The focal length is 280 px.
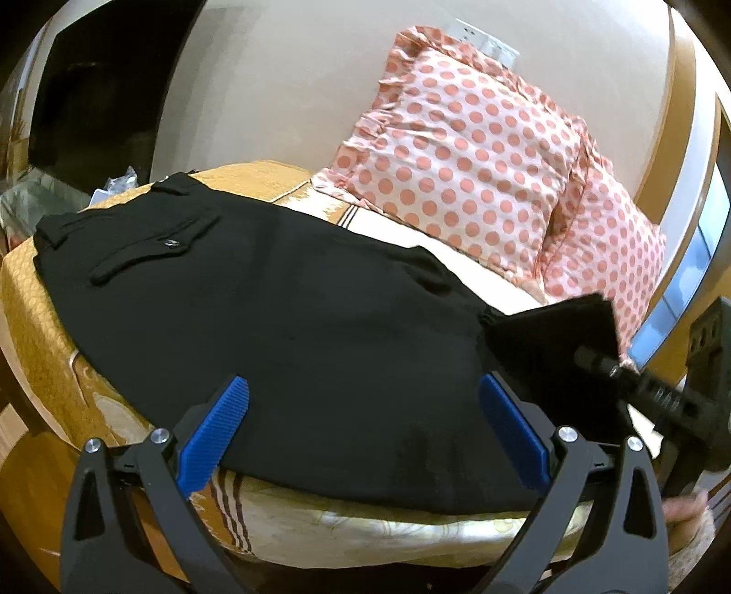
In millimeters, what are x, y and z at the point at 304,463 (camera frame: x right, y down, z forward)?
(-24, 66, 99)

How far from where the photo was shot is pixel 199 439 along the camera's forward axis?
6.6cm

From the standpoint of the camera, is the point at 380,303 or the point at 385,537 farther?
the point at 380,303

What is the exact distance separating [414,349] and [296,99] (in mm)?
612

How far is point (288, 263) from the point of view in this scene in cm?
19.9

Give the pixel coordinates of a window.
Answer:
(695, 283)

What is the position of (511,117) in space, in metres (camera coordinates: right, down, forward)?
(0.286, -0.357, 0.407)

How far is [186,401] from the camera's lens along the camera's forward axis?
9.7 cm

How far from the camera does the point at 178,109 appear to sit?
50.7 centimetres

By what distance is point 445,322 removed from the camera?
227mm

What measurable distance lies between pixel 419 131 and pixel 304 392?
1.561ft

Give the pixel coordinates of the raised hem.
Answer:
(562, 338)

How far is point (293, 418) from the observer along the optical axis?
11.5 cm

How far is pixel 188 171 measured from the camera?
1.970 feet

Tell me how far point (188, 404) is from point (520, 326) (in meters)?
0.23

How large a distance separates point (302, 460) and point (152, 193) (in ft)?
0.86

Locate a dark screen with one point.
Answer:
[92, 92]

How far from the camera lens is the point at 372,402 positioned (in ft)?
0.46

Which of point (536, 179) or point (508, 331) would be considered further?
point (536, 179)

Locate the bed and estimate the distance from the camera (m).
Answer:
(375,530), 0.093 m

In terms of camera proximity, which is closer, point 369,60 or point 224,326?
point 224,326
